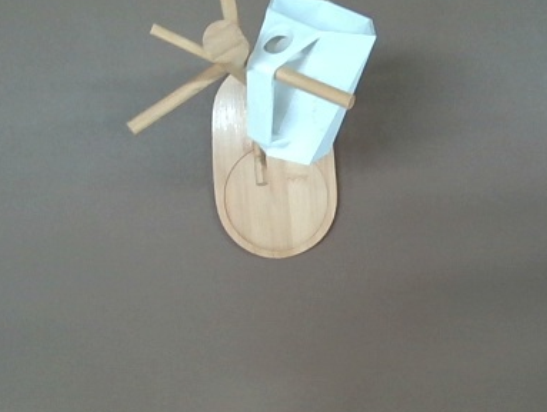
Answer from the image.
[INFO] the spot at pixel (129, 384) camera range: 67.8 centimeters
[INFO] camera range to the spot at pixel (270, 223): 63.0 centimeters
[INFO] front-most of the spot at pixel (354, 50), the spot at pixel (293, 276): the spot at pixel (354, 50)
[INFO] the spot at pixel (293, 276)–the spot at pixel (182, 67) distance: 26.6 centimeters
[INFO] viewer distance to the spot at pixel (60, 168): 65.8 centimeters
